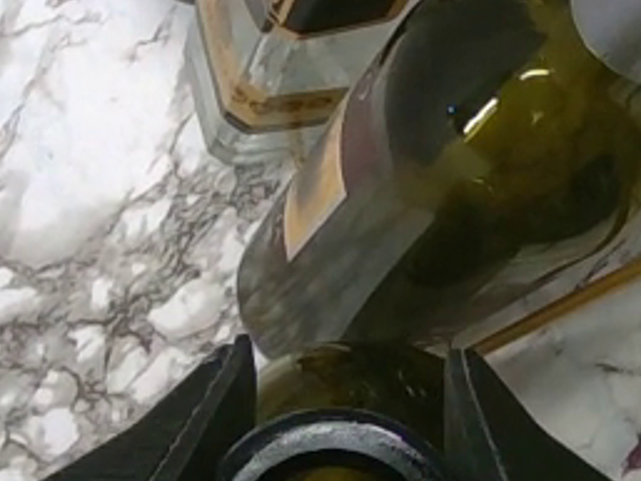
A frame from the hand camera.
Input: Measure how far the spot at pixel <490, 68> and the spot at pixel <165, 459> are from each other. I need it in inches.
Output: ~5.1 in
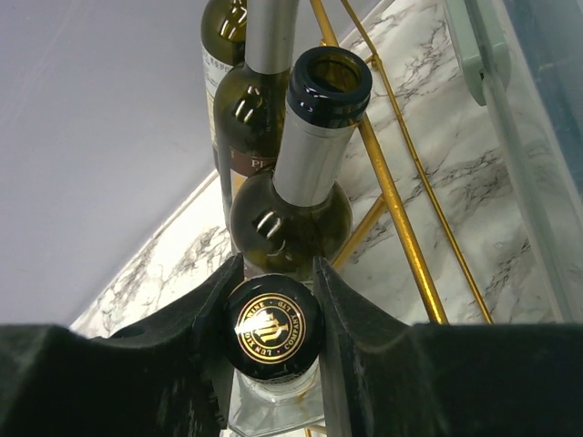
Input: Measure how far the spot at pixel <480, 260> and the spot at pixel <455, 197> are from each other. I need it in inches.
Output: ~2.4 in
